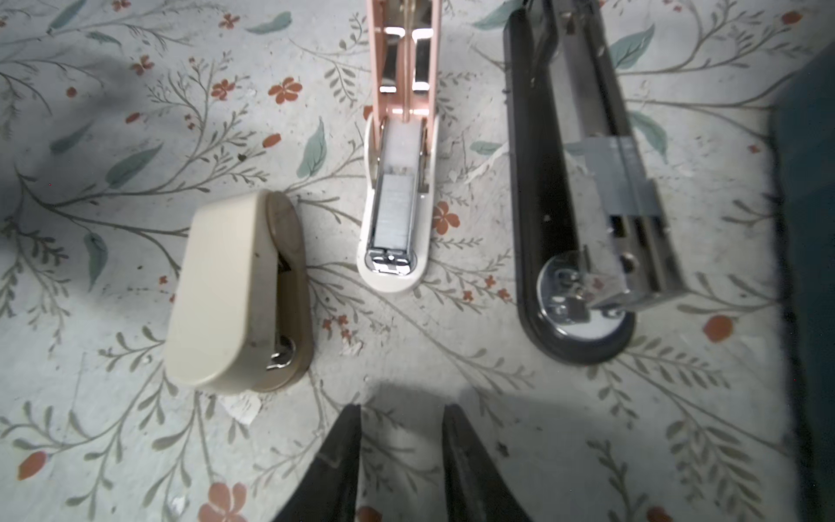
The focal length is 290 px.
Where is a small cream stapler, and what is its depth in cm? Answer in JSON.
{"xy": [404, 22], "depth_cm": 9.5}
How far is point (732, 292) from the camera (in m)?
0.103
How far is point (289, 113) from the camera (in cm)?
14.8
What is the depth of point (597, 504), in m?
0.089
